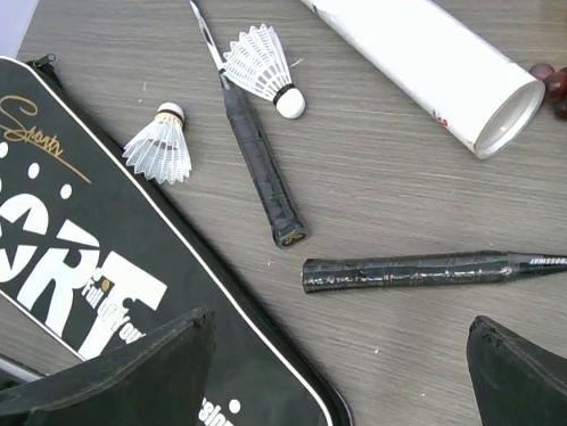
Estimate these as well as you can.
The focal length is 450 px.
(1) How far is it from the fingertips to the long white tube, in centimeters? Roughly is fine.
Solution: 24
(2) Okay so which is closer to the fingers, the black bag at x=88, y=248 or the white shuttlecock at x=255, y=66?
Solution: white shuttlecock
